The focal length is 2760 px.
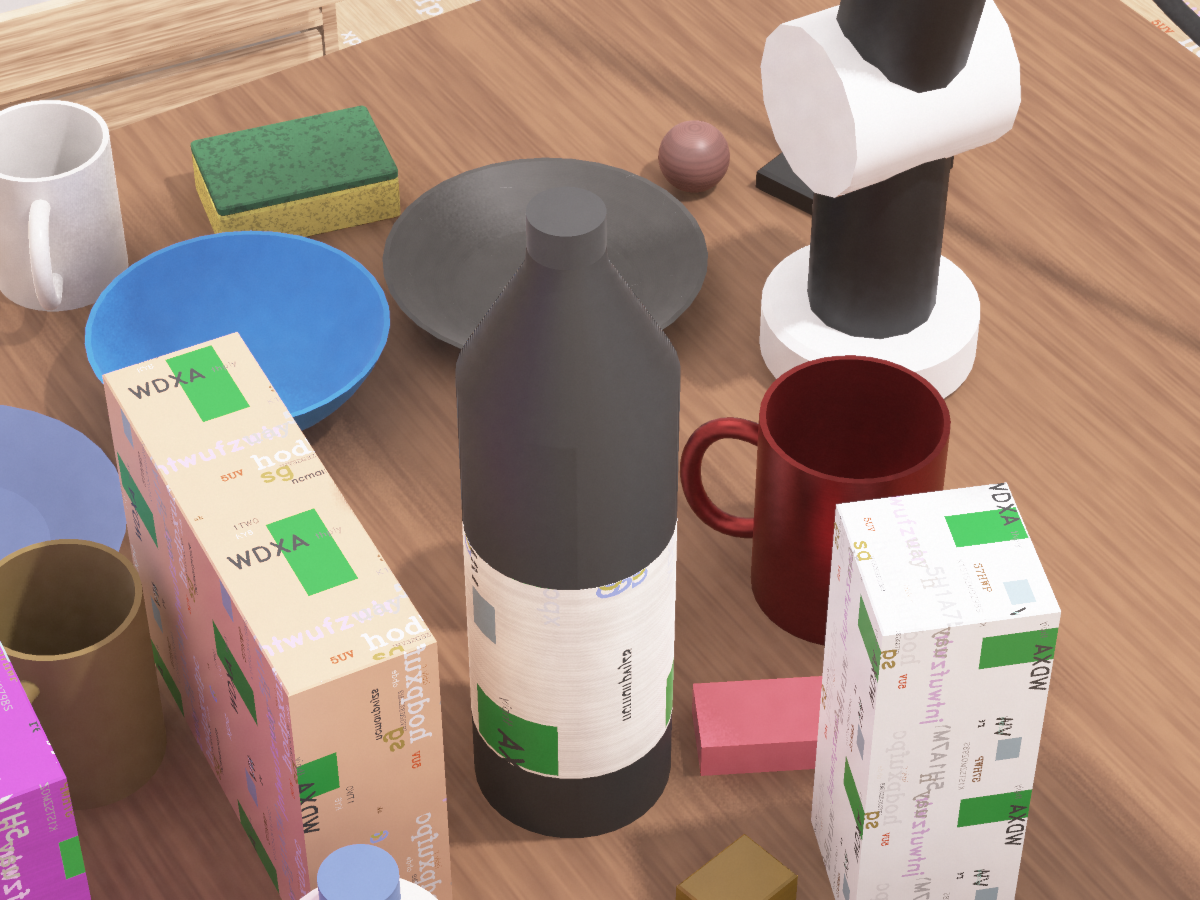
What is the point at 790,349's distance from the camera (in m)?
1.393

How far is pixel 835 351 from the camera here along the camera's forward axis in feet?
4.544

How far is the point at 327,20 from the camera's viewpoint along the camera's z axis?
2576 millimetres

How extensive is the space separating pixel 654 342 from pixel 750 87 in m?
0.582

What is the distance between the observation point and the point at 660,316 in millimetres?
1431

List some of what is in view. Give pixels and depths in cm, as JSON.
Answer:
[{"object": "sponge", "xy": [298, 175], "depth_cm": 149.5}, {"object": "mug", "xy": [57, 213], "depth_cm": 142.0}]

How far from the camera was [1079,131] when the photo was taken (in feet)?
5.181

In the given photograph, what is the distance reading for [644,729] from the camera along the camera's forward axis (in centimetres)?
117.2

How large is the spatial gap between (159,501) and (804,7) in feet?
2.224

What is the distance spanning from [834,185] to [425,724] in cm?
37.3

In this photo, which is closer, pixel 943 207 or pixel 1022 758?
pixel 1022 758

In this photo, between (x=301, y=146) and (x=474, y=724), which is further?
(x=301, y=146)

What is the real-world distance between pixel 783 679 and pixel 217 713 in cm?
25.5

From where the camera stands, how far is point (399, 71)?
162.3 centimetres

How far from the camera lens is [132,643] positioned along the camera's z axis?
1171mm

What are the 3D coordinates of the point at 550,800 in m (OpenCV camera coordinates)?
(-0.021, 0.151, 1.186)

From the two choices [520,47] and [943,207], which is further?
[520,47]

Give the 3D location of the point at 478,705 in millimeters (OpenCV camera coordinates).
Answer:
(-52, 109, 1180)
